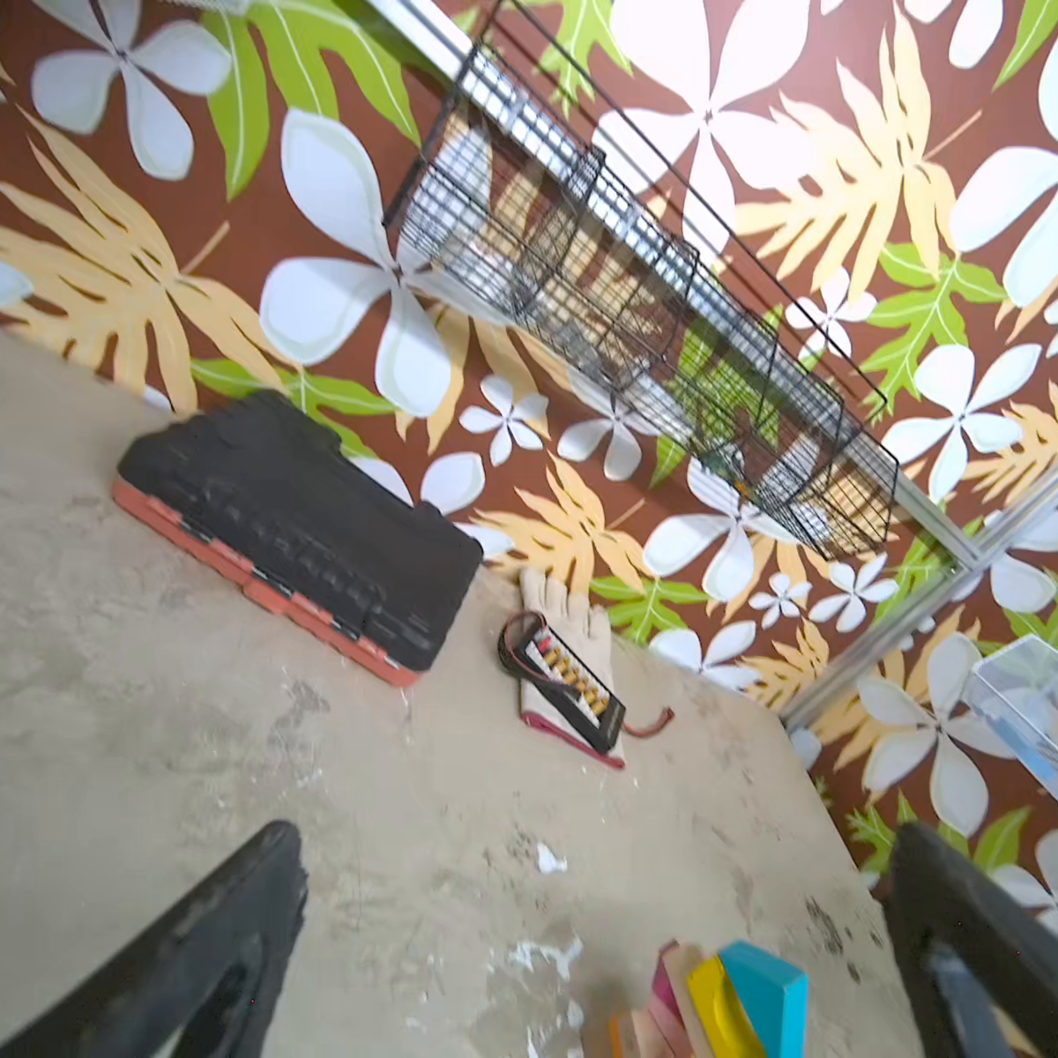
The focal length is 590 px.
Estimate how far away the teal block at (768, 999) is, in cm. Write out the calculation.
Actual size ≈ 3.6 cm
Opposite edges: (745, 1011), (806, 982)
Apparent size = √((806 − 745)² + (1011 − 982)²) = 68 px
Depth = focal length × actual size ÷ apparent size = 590 × 3.6 ÷ 68 = 31.2 cm
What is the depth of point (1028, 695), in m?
0.79
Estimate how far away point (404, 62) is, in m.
0.48
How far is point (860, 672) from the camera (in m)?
0.99
